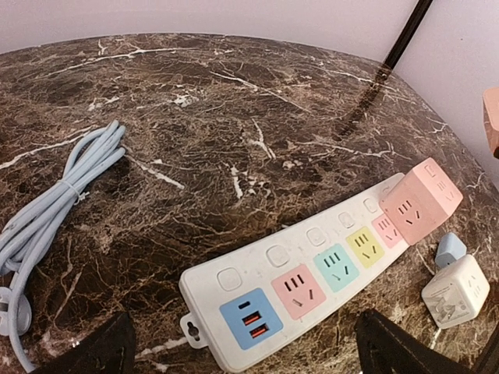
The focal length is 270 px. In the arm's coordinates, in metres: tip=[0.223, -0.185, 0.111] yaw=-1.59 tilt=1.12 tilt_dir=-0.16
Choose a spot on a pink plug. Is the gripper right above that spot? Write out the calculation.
Pink plug: pixel (422, 202)
Going straight down, the gripper lands at: (217, 345)
Offset right in the picture ≈ 0.177 m
Offset up in the picture ≈ 0.106 m
Picture right, in the arm's axes = (cos(yaw), sin(yaw)) = (cos(-1.59), sin(-1.59)) = (-0.019, -1.000)
Picture up, in the arm's axes = (-sin(yaw), cos(yaw)) = (1.000, -0.019)
Move = offset right · picture right + offset up · picture up = 0.177 · (-0.019, -1.000) + 0.106 · (1.000, -0.019) = (0.103, -0.179) m
New position = tip + move = (0.223, -0.185) + (0.103, -0.179) = (0.326, -0.364) m
Length of the move = √(0.103² + (-0.179)²) = 0.207 m
Lined up (within 0.02 m)? 0.207 ≥ 0.02, so no
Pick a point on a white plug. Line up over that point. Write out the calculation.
White plug: pixel (454, 296)
Going straight down, the gripper lands at: (217, 345)
Offset right in the picture ≈ 0.232 m
Offset up in the picture ≈ 0.020 m
Picture right, in the arm's axes = (cos(yaw), sin(yaw)) = (cos(-1.59), sin(-1.59)) = (-0.019, -1.000)
Picture up, in the arm's axes = (-sin(yaw), cos(yaw)) = (1.000, -0.019)
Move = offset right · picture right + offset up · picture up = 0.232 · (-0.019, -1.000) + 0.020 · (1.000, -0.019) = (0.016, -0.232) m
New position = tip + move = (0.223, -0.185) + (0.016, -0.232) = (0.239, -0.417) m
Length of the move = √(0.016² + (-0.232)²) = 0.233 m
Lined up to begin with (within 0.02 m)? 0.233 ≥ 0.02, so no
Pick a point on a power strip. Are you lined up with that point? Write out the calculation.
Power strip: pixel (255, 298)
Going straight down, the gripper lands at: (217, 345)
Offset right in the picture ≈ 0.025 m
Offset up in the picture ≈ 0.034 m
Picture right, in the arm's axes = (cos(yaw), sin(yaw)) = (cos(-1.59), sin(-1.59)) = (-0.019, -1.000)
Picture up, in the arm's axes = (-sin(yaw), cos(yaw)) = (1.000, -0.019)
Move = offset right · picture right + offset up · picture up = 0.025 · (-0.019, -1.000) + 0.034 · (1.000, -0.019) = (0.034, -0.026) m
New position = tip + move = (0.223, -0.185) + (0.034, -0.026) = (0.257, -0.211) m
Length of the move = √(0.034² + (-0.026)²) = 0.043 m
Lined up (within 0.02 m)? 0.043 ≥ 0.02, so no
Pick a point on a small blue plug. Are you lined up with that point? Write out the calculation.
Small blue plug: pixel (451, 249)
Going straight down, the gripper lands at: (217, 345)
Offset right in the picture ≈ 0.279 m
Offset up in the picture ≈ 0.083 m
Picture right, in the arm's axes = (cos(yaw), sin(yaw)) = (cos(-1.59), sin(-1.59)) = (-0.019, -1.000)
Picture up, in the arm's axes = (-sin(yaw), cos(yaw)) = (1.000, -0.019)
Move = offset right · picture right + offset up · picture up = 0.279 · (-0.019, -1.000) + 0.083 · (1.000, -0.019) = (0.078, -0.281) m
New position = tip + move = (0.223, -0.185) + (0.078, -0.281) = (0.301, -0.466) m
Length of the move = √(0.078² + (-0.281)²) = 0.292 m
Lined up (within 0.02 m)? 0.292 ≥ 0.02, so no
